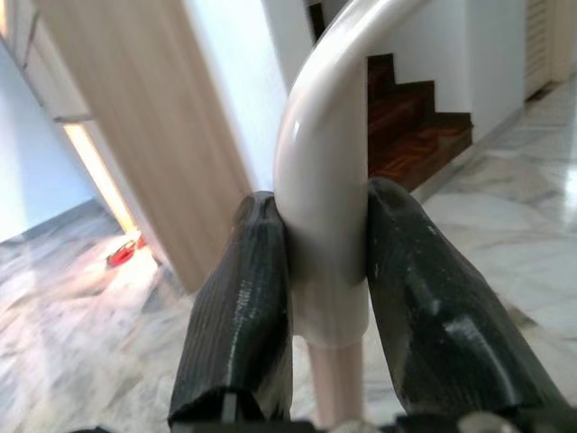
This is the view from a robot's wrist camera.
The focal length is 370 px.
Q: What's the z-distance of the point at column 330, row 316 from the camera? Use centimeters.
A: 9.4cm
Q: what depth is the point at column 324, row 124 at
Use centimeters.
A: 6.8cm
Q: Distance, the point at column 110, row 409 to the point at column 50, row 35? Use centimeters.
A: 108.3cm
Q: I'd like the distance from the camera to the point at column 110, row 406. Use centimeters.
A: 108.1cm
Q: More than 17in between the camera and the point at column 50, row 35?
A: yes
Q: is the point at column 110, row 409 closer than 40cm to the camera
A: no
